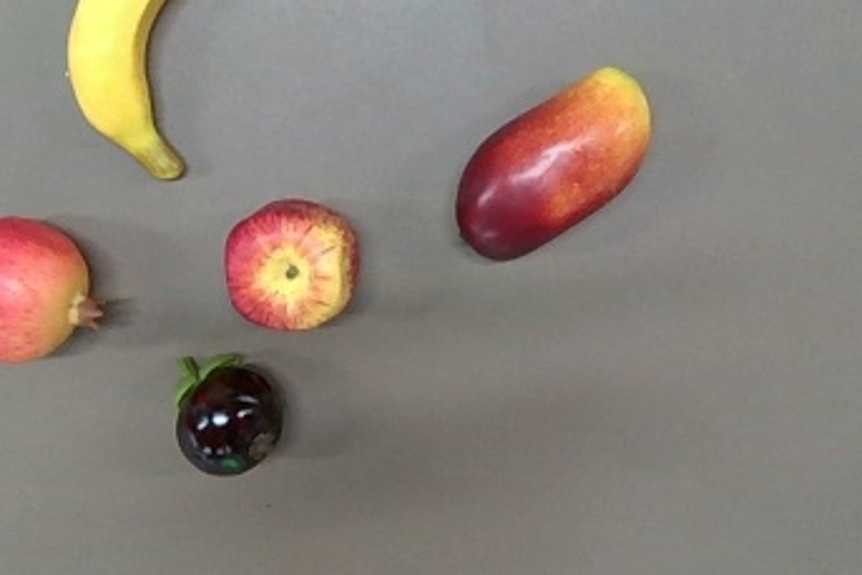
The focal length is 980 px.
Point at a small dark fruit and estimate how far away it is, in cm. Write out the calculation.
Location: (229, 408)
Opposite edges: (229, 355), (229, 475)
Size in pixels = 475 - 355 = 120 px
True size: about 6.6 cm
Depth = focal length * true size / size in pixels = 980 * 6.6 / 120 = 53.9 cm
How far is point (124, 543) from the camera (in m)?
0.588
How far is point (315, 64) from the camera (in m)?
0.534
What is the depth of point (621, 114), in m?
0.500
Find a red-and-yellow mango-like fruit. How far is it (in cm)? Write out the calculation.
Location: (564, 156)
Opposite edges: (458, 223), (650, 108)
Size in pixels = sqrt((650 - 458)^2 + (223 - 108)^2) = 224 px
True size: about 11.6 cm
Depth = focal length * true size / size in pixels = 980 * 11.6 / 224 = 50.8 cm
